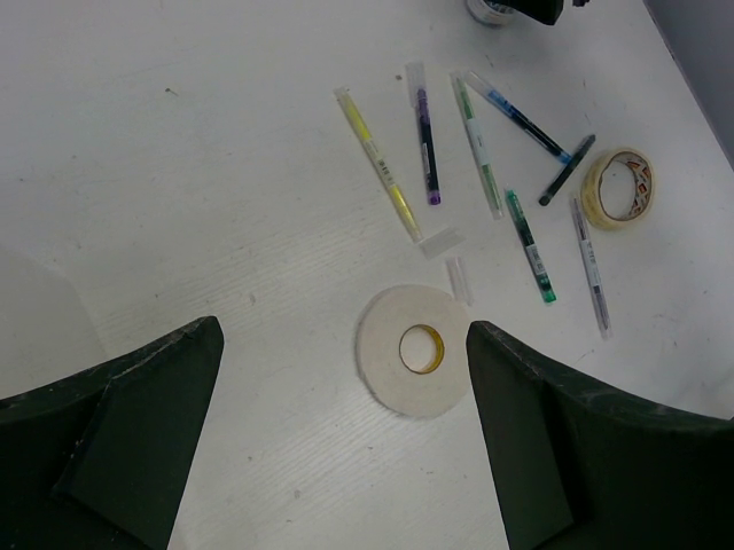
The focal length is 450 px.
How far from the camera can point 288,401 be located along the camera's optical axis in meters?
0.347

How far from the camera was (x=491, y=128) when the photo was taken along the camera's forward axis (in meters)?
0.454

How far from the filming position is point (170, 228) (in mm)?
340

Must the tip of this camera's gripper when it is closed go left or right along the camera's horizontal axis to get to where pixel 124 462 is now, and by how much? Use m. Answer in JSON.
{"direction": "left", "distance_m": 0.043}

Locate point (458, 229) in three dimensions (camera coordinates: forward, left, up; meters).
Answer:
(0.421, -0.093, 0.046)

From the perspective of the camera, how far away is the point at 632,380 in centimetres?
45.8

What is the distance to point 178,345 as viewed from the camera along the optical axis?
118 mm

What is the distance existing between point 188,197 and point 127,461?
287 millimetres

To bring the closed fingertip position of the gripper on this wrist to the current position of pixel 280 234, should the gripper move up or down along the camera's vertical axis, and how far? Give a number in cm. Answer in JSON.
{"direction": "up", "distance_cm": 5.3}

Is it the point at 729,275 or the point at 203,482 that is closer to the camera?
the point at 203,482

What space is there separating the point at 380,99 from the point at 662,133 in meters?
0.365

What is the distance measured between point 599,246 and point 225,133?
389 mm

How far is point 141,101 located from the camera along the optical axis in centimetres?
34.9

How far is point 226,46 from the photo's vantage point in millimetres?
379

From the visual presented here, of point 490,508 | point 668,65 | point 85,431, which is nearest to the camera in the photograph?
point 85,431

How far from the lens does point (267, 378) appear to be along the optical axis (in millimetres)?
345

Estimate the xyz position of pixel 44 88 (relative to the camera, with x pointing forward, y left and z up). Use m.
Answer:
(0.329, 0.232, 0.141)

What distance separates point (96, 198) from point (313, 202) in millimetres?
163

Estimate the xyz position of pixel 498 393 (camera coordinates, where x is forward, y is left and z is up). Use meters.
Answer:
(0.117, -0.036, -0.030)

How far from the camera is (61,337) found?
306mm

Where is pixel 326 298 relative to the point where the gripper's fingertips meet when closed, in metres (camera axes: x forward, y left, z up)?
(0.221, 0.021, 0.001)

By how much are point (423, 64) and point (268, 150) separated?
0.607 feet

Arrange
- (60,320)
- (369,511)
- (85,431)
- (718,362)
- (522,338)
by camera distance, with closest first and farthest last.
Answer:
1. (85,431)
2. (60,320)
3. (369,511)
4. (522,338)
5. (718,362)

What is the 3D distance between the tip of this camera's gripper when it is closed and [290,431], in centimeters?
22.4

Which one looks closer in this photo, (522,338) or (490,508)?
(490,508)

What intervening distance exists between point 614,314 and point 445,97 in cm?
28.2

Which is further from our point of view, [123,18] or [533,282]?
[533,282]
